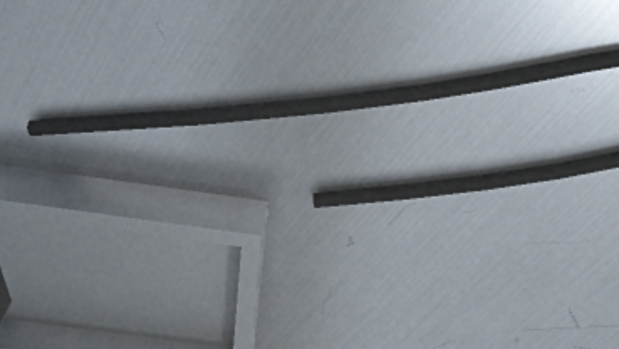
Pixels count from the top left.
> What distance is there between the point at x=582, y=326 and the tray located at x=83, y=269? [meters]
About 0.181 m apart.
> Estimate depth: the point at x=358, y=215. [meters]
Around 0.296 m.
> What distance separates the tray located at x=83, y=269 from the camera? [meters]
Looks like 0.320 m.
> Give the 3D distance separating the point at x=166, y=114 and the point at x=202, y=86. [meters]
That's roughly 0.014 m.
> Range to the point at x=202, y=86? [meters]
The depth is 0.270 m.
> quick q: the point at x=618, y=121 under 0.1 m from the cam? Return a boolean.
False
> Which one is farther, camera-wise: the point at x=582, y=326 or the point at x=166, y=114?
The point at x=582, y=326 sits farther back.
